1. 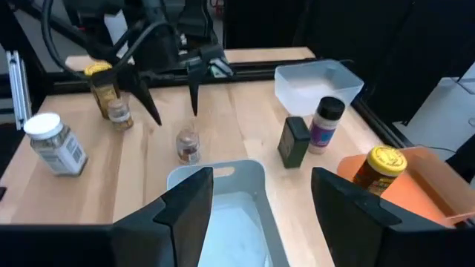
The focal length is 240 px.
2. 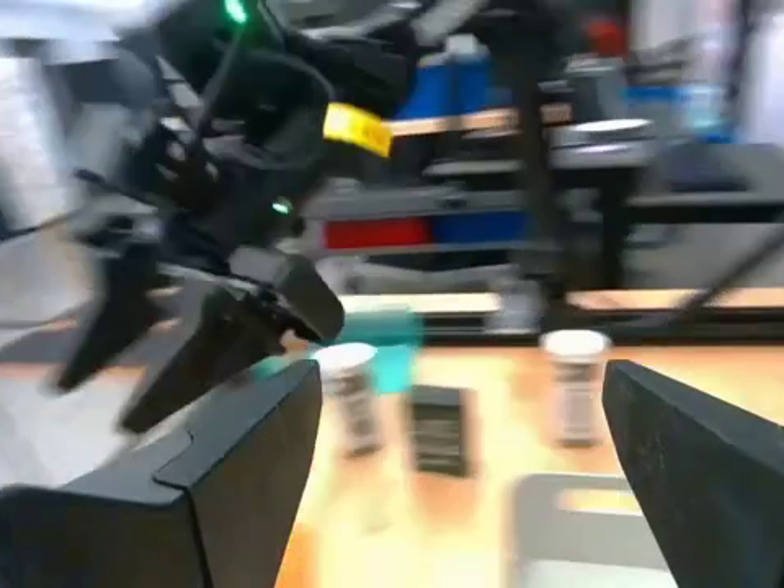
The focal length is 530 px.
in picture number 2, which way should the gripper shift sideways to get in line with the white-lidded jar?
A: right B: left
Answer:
A
